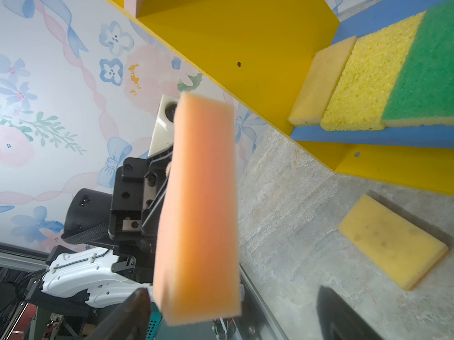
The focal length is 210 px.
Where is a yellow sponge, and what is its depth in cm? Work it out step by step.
Pixel: (402, 248)
Opposite edges: (372, 260), (407, 221)
Span in pixels = √((407 − 372)² + (260 − 221)²) = 52 px
Real span ≈ 6.7 cm
Depth = focal length × real span ÷ span in pixels = 210 × 6.7 ÷ 52 = 27.1 cm
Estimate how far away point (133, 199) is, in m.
0.191
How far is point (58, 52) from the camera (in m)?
0.489
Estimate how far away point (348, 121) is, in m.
0.242
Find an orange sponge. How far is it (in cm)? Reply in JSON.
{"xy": [196, 276], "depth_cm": 7.9}
